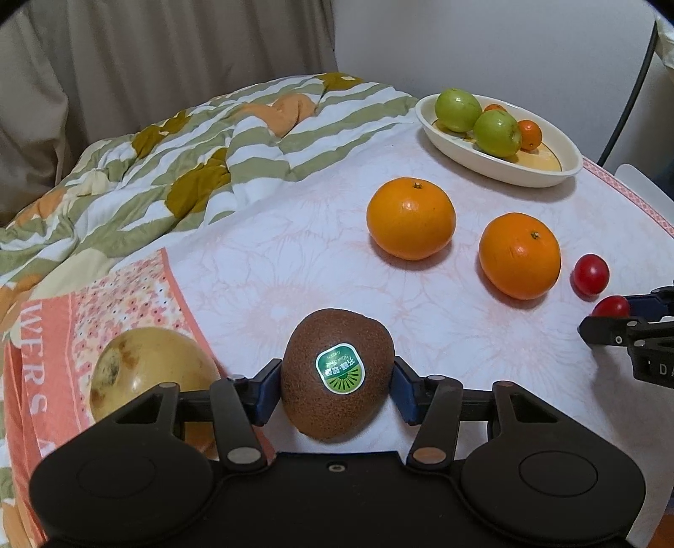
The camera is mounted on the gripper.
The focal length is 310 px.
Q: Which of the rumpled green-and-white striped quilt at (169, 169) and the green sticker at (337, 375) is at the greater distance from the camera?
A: the rumpled green-and-white striped quilt
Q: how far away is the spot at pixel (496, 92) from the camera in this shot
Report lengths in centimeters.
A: 73.1 centimeters
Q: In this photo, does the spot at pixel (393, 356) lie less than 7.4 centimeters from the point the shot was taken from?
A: no
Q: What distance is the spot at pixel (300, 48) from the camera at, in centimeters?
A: 112.7 centimeters
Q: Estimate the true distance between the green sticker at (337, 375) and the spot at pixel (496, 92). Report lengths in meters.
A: 1.018 meters
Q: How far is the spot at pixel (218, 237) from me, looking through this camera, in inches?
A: 9.5 inches
